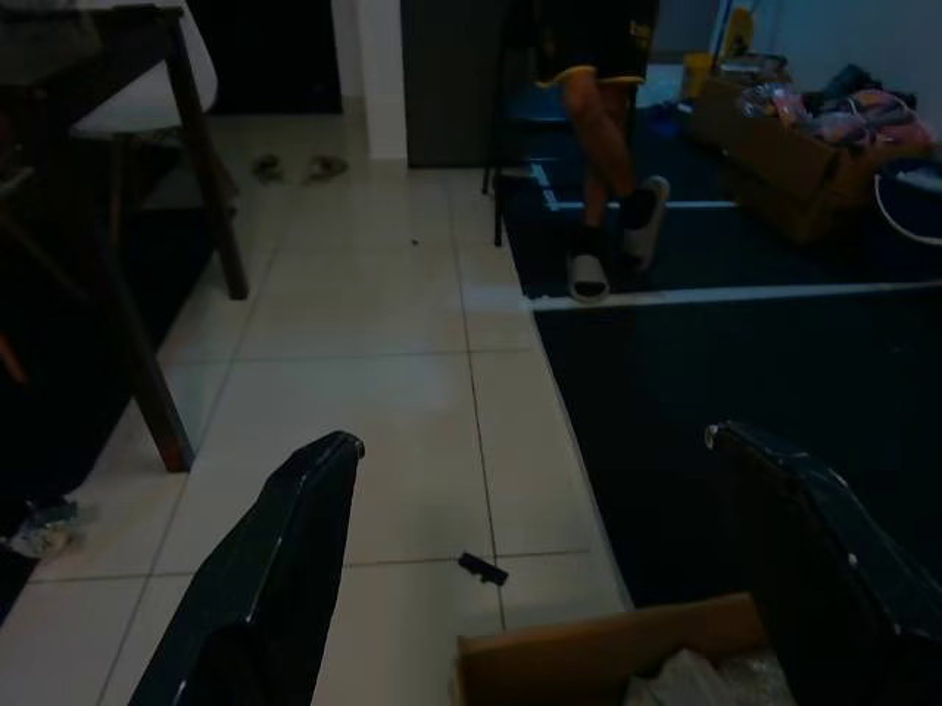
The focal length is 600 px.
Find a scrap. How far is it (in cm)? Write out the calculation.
Pixel: (482, 568)
Edge pixels: (458, 557), (505, 582)
Span in pixels = √((505 - 458)² + (582 - 557)²) = 53 px
Physical span ≈ 7.9 cm
Distance from the camera = focal length · physical span / span in pixels = 600 · 7.9 / 53 = 89.4 cm
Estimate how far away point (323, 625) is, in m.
0.093
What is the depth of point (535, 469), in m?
1.050
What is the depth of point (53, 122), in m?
0.712
